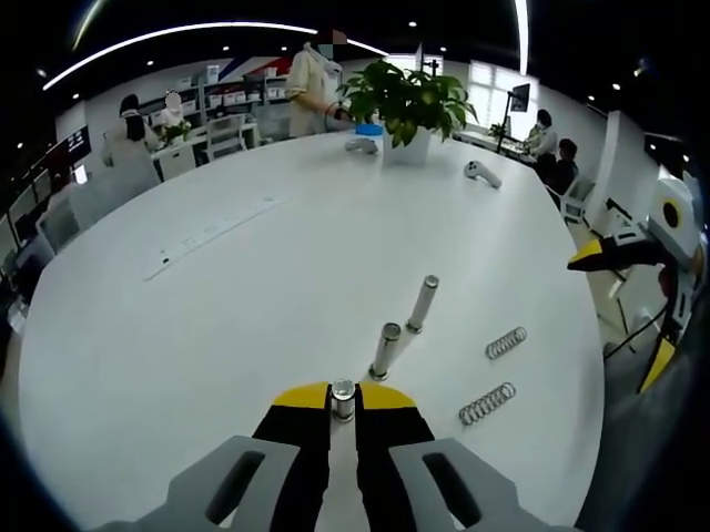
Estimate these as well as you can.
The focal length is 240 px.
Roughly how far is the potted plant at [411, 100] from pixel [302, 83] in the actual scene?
roughly 37.4 in
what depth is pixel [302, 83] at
Close to 39.4 in.
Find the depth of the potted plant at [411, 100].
Its depth is about 18.4 in.
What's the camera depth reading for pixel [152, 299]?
Approximately 8.4 in.
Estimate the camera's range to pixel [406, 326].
It's about 8.1 in away.
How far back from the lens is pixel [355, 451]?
Pixel [355, 451] sits about 4.9 in away.
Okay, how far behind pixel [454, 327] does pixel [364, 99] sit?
By about 12.3 in.
